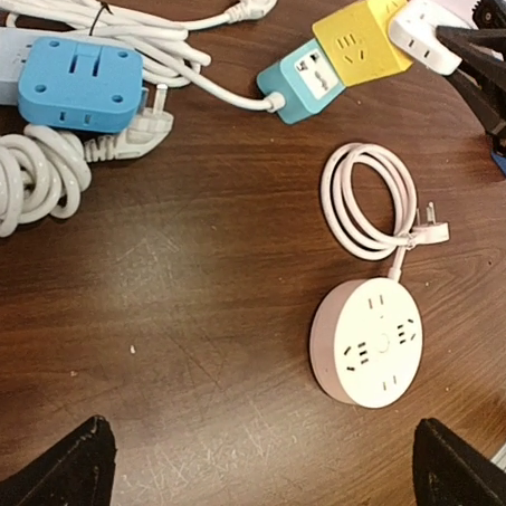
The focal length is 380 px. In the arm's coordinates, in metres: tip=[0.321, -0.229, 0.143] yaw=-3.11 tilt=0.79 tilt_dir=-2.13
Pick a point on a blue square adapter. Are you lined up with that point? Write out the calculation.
Blue square adapter: at (77, 86)
Spot straight below the gripper: (150, 377)
Error right in the picture ≈ -0.062 m
Error up in the picture ≈ 0.145 m
Picture right, in the arm's axes = (cos(yaw), sin(yaw)) = (cos(-3.11), sin(-3.11)) = (-1.000, -0.032)
Picture up, in the arm's axes = (-sin(yaw), cos(yaw)) = (0.032, -1.000)
Move = error right × picture right + error up × picture up = -0.062 × (-1.000, -0.032) + 0.145 × (0.032, -1.000) = (0.067, -0.143) m
Target = tip + move = (0.321, -0.229) + (0.067, -0.143) = (0.388, -0.372) m
Length of the move = √(0.067² + (-0.143)²) = 0.158 m
Lined up (within 0.02 m)? 0.158 ≥ 0.02, so no
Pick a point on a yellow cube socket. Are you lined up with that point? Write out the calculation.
Yellow cube socket: at (353, 36)
Spot straight below the gripper: (150, 377)
Error right in the picture ≈ 0.108 m
Error up in the picture ≈ 0.238 m
Picture right, in the arm's axes = (cos(yaw), sin(yaw)) = (cos(-3.11), sin(-3.11)) = (-1.000, -0.032)
Picture up, in the arm's axes = (-sin(yaw), cos(yaw)) = (0.032, -1.000)
Move = error right × picture right + error up × picture up = 0.108 × (-1.000, -0.032) + 0.238 × (0.032, -1.000) = (-0.100, -0.241) m
Target = tip + move = (0.321, -0.229) + (-0.100, -0.241) = (0.221, -0.470) m
Length of the move = √((-0.100)² + (-0.241)²) = 0.261 m
Lined up (within 0.02 m)? 0.261 ≥ 0.02, so no
